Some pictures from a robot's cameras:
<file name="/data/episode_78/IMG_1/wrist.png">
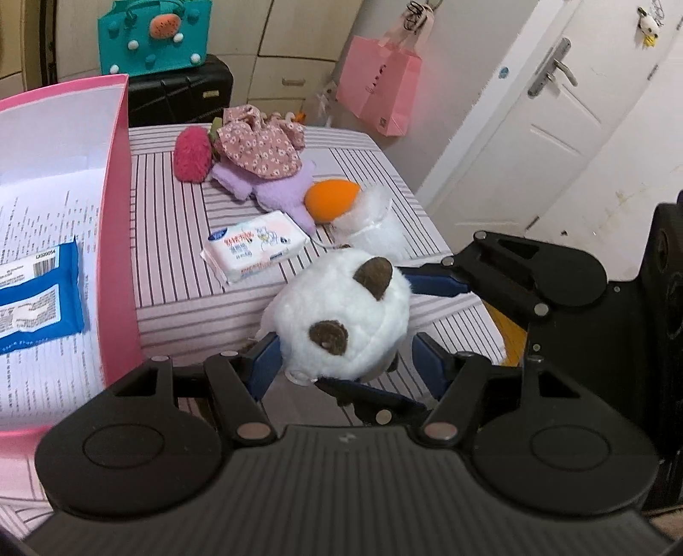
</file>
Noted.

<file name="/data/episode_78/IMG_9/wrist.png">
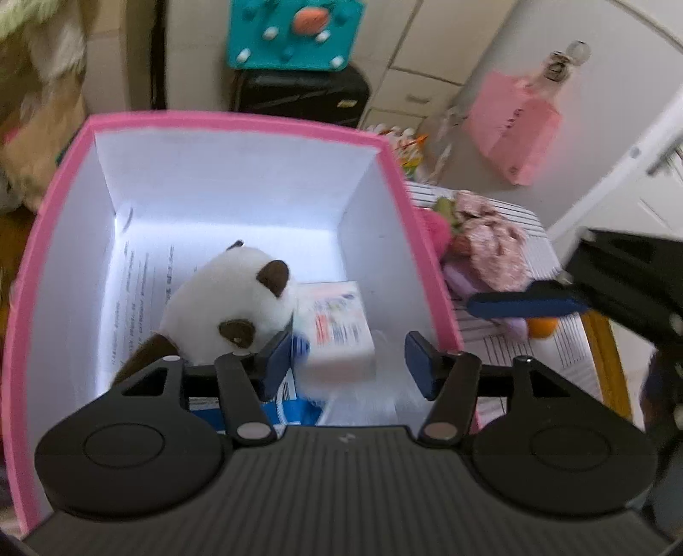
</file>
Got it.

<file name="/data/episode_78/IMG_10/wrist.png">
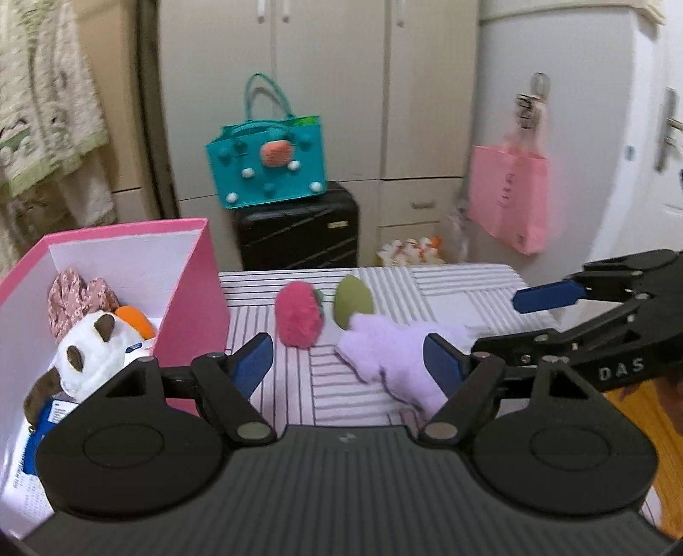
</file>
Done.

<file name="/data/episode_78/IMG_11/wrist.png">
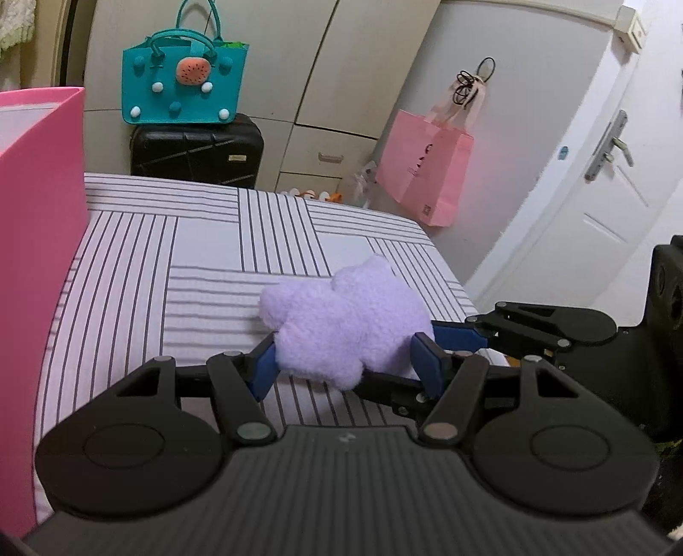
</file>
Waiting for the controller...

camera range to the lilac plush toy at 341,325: 150 millimeters
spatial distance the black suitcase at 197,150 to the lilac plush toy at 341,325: 704 millimeters
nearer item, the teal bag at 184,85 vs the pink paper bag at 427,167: the teal bag
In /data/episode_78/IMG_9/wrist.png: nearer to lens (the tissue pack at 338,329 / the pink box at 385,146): the tissue pack
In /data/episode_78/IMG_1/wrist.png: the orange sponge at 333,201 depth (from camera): 294 millimeters
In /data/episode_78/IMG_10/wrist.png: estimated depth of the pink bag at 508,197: 805 millimeters
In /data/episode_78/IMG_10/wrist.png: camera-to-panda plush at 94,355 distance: 166 millimeters
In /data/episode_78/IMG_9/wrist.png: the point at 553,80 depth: 652 millimeters
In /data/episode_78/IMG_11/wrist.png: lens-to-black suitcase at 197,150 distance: 676 millimeters
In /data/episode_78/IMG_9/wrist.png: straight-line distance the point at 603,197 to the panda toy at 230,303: 959 millimeters
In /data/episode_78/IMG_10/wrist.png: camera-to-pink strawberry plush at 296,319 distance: 256 millimeters
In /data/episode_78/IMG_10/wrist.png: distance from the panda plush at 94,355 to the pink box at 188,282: 94 millimeters
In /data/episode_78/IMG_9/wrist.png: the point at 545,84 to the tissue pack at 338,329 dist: 973 millimeters
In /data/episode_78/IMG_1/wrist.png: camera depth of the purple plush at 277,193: 293 millimeters
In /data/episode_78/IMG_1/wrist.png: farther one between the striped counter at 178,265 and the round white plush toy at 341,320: the striped counter
